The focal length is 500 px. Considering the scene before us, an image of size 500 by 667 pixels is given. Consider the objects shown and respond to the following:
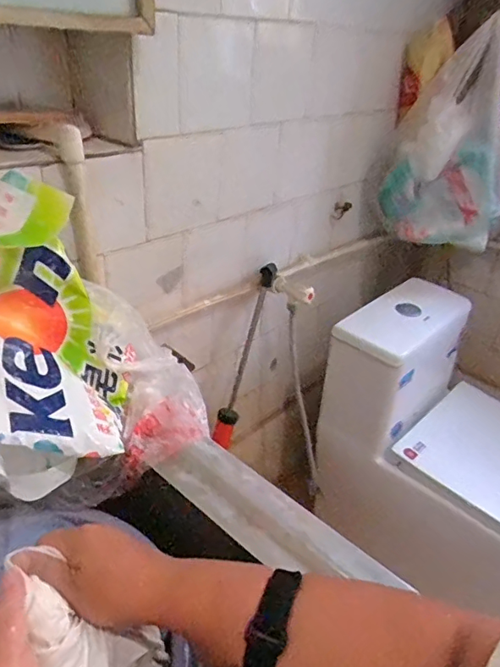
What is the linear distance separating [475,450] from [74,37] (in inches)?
39.09

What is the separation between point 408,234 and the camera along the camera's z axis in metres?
1.106

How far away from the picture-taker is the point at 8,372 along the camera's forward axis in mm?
511

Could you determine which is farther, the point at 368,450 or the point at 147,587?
the point at 368,450

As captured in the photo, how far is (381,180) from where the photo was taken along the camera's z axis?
1.047 m

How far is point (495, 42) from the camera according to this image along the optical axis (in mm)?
827

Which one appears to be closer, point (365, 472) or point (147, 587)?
point (147, 587)

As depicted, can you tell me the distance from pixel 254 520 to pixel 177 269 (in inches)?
18.69

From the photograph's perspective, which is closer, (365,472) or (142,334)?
(142,334)

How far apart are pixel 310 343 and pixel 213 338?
7.71 inches

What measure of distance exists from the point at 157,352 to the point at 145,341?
0.074ft

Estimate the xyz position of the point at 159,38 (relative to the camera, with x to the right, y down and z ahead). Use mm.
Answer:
(-113, -367, 636)

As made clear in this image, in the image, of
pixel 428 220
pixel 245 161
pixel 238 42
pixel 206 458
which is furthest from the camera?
pixel 428 220

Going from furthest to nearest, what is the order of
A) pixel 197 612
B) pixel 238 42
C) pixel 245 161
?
1. pixel 245 161
2. pixel 238 42
3. pixel 197 612

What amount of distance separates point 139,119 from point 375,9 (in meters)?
0.553

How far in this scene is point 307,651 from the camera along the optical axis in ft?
1.132

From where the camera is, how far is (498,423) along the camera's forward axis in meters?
1.058

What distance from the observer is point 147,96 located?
0.662 meters

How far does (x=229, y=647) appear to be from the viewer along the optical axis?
0.344 m

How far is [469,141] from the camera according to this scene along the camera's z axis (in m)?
0.904

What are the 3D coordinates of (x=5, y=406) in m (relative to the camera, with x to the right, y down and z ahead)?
(-0.237, 0.071, 0.488)

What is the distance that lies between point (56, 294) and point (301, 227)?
56.3 centimetres

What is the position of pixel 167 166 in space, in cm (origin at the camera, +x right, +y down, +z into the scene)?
(-11.8, -24.0, 72.7)
